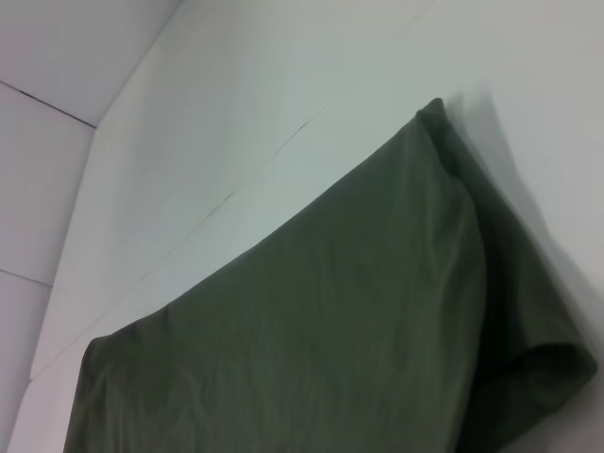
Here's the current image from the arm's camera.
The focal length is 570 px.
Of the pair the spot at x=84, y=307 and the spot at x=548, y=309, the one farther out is the spot at x=84, y=307.
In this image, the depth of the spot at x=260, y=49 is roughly 0.632 m.
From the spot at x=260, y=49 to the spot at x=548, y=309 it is 0.484 m.
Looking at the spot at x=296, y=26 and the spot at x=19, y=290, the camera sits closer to the spot at x=296, y=26.
